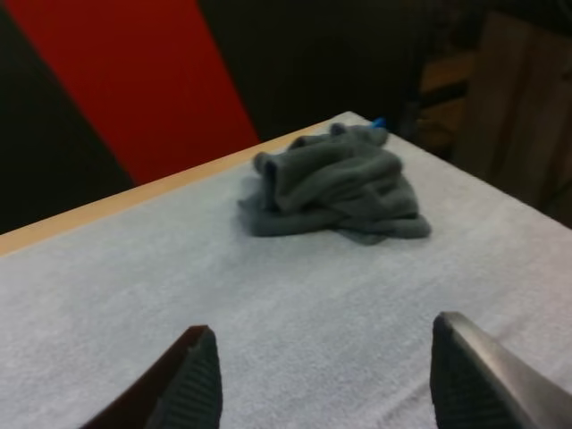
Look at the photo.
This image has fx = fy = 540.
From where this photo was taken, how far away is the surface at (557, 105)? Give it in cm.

143.2 centimeters

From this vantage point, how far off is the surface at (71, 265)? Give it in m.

0.629 meters

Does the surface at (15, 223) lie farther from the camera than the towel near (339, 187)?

yes

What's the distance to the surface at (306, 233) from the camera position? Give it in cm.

68.6 centimeters

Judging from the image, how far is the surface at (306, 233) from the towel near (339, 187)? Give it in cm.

7.2 centimeters

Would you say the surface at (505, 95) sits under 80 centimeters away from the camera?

no

